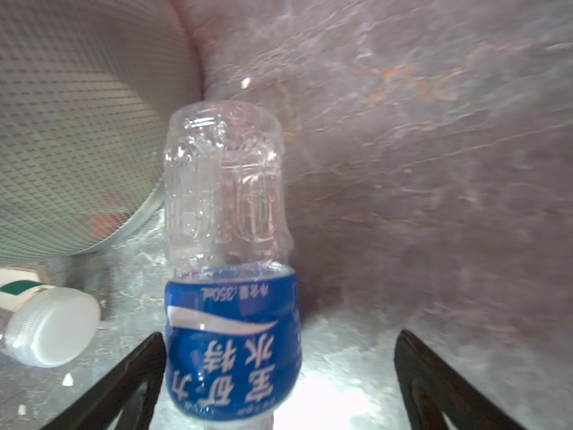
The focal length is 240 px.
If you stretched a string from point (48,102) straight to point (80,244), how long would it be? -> 0.09 m
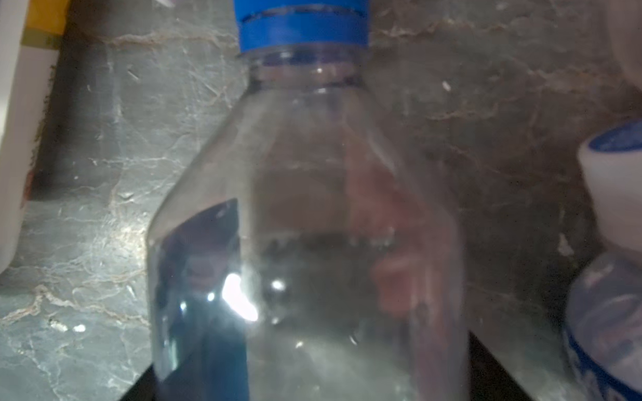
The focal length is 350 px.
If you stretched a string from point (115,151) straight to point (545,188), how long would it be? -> 0.14 m
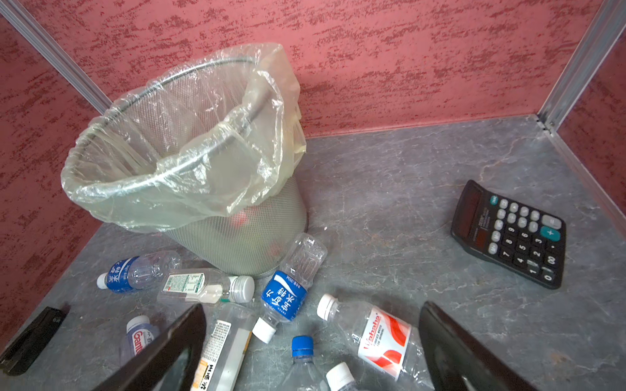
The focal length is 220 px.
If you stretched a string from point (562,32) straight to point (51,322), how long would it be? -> 1.14 m
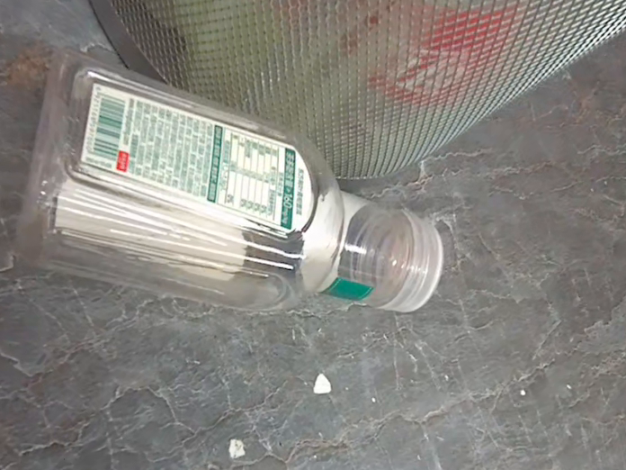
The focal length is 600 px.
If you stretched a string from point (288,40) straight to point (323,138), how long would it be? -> 0.04 m
